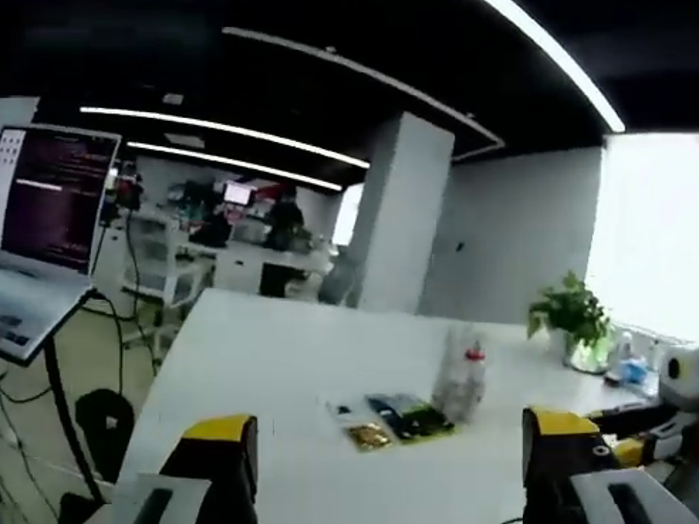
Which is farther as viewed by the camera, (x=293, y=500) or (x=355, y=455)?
(x=355, y=455)

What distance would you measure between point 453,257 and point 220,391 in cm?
368.6

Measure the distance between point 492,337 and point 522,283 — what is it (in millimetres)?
1860

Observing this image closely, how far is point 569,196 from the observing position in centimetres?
233.8

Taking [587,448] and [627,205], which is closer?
[587,448]

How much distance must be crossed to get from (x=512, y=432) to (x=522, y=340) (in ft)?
3.272

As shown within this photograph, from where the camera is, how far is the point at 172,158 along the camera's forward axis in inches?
199.66

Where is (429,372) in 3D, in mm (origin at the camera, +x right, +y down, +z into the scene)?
(199, 282, 710)

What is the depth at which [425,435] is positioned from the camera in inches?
16.34

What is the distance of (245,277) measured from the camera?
231.5 cm

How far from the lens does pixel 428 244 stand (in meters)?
3.202

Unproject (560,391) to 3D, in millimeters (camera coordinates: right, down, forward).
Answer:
(597, 373, 651)

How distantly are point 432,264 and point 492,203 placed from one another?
1258 millimetres

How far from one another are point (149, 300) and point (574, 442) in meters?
2.081

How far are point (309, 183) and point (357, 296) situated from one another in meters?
3.306

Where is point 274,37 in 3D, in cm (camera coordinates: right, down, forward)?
(-74.8, -200.3, 209.9)

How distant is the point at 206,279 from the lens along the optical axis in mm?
2381

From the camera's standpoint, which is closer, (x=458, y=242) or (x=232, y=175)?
(x=458, y=242)

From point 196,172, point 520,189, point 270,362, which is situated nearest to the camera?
point 270,362

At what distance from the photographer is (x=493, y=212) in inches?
128.79

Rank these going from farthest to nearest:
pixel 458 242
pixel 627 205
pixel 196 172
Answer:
pixel 196 172, pixel 458 242, pixel 627 205

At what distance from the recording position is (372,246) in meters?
3.030

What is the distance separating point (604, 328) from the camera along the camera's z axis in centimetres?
92.4
